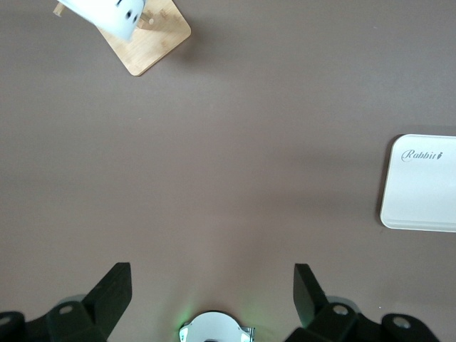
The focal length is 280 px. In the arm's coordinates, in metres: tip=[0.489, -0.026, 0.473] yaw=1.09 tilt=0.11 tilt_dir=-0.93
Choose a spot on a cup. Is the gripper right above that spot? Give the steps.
Cup: pixel (107, 14)
Spot straight below the gripper: (235, 161)
Offset right in the image ≈ -0.137 m
Offset up in the image ≈ 0.216 m
Image right, in the arm's axes = (cos(yaw), sin(yaw)) = (cos(1.09), sin(1.09)) = (0.462, 0.887)
Image up, in the arm's axes = (-sin(yaw), cos(yaw)) = (-0.887, 0.462)
Move = offset right × image right + offset up × image up = -0.137 × (0.462, 0.887) + 0.216 × (-0.887, 0.462) = (-0.255, -0.022) m
New position = tip + move = (0.489, -0.026) + (-0.255, -0.022) = (0.234, -0.048) m
Distance to move = √((-0.255)² + (-0.022)²) = 0.256 m
Lined up (within 0.02 m)? 0.256 ≥ 0.02, so no
